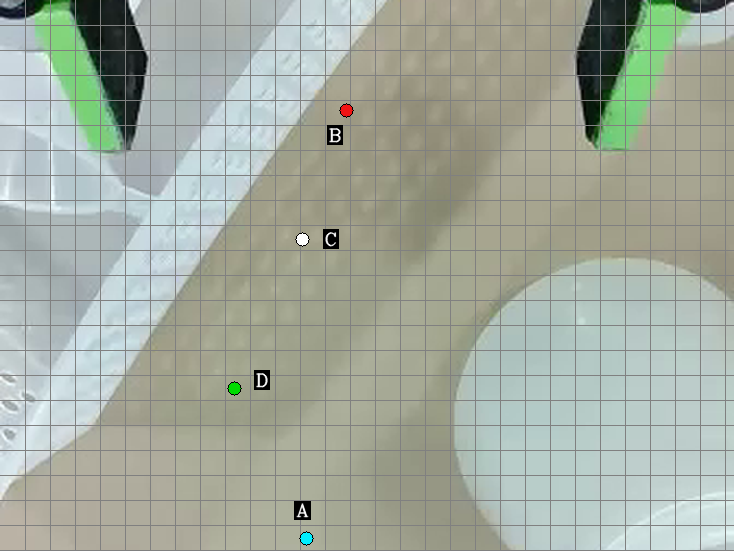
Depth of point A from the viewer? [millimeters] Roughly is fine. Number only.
277
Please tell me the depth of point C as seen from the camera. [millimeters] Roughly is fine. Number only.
274
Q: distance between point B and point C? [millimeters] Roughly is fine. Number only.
47
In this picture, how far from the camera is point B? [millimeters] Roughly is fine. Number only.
270
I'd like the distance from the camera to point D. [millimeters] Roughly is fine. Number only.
280
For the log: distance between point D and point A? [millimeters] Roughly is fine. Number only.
61
